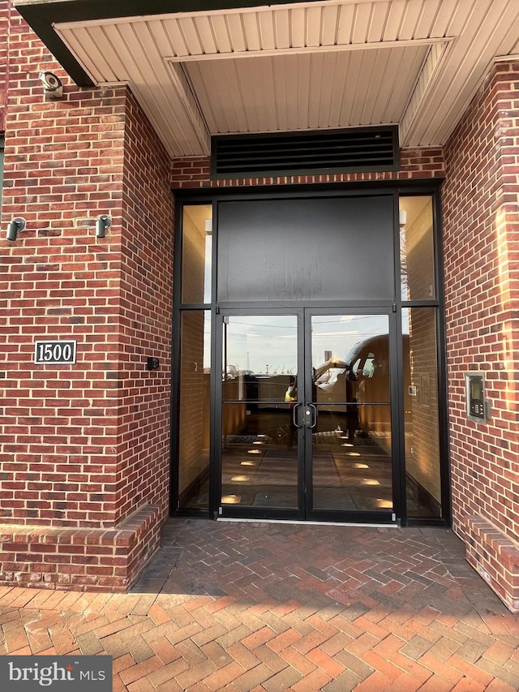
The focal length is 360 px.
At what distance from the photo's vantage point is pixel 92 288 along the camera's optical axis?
9.43ft

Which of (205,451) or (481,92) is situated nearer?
(481,92)

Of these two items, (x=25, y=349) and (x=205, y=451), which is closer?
(x=25, y=349)

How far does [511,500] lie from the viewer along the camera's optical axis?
263 cm

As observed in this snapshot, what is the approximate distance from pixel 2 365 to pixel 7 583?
1630mm

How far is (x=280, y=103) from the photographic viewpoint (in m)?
3.46

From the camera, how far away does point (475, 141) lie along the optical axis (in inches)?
124

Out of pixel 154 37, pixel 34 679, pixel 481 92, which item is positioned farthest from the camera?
pixel 481 92

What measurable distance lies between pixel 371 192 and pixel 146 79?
7.86ft

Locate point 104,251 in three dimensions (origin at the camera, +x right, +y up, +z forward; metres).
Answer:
(-1.23, 0.75, 2.89)

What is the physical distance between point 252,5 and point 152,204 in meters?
1.75

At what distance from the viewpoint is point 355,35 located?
8.34ft

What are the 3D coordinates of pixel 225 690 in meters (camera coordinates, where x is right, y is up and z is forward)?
(-0.17, -1.72, 1.81)

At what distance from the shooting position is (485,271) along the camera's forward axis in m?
3.01

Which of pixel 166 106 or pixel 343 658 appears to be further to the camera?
pixel 166 106

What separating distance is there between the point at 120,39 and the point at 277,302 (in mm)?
2469

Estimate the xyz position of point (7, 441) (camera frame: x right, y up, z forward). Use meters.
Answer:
(-1.97, -0.75, 2.85)

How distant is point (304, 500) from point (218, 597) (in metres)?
1.44

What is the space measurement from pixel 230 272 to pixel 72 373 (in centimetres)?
195

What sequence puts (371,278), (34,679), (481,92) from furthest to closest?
(371,278) > (481,92) > (34,679)

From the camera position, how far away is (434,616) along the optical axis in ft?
7.72

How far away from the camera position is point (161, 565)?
2.95m

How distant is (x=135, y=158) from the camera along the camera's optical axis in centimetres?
316
